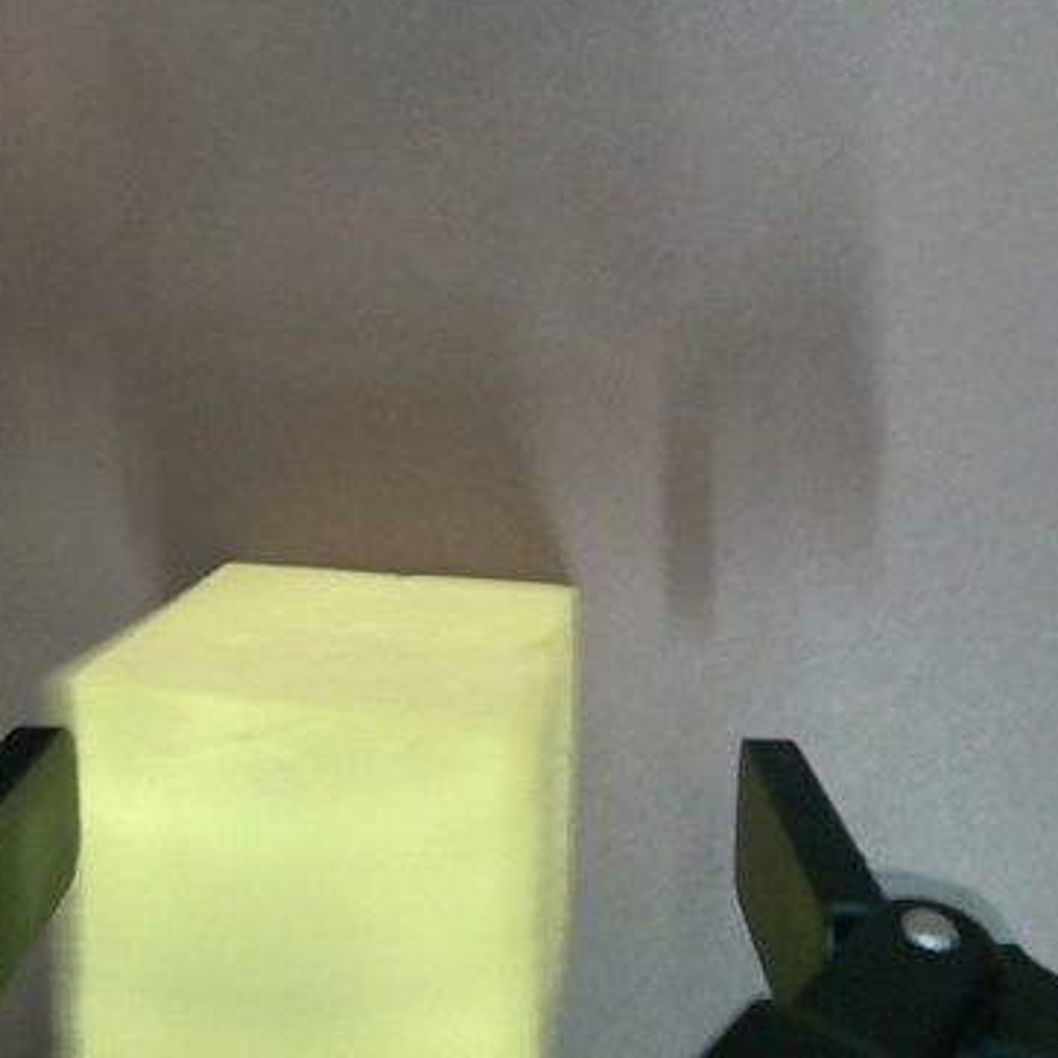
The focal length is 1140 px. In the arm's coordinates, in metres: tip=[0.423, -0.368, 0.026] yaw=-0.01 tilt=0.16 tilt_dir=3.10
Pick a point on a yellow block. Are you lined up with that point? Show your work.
Yellow block: at (325, 752)
Where the gripper would land: (408, 797)
Gap right in the image ≈ -0.003 m
Gap up in the image ≈ 0.018 m
Image right, in the arm's axes = (cos(yaw), sin(yaw)) = (cos(-0.01), sin(-0.01)) = (1.000, -0.010)
Image up, in the arm's axes = (-sin(yaw), cos(yaw)) = (0.010, 1.000)
Move = gap right × image right + gap up × image up = -0.003 × (1.000, -0.010) + 0.018 × (0.010, 1.000) = (-0.003, 0.018) m
Target = tip + move = (0.423, -0.368) + (-0.003, 0.018) = (0.420, -0.350) m
Length of the move = √((-0.003)² + 0.018²) = 0.018 m
Lined up (within 0.02 m)? 0.018 < 0.02, so yes
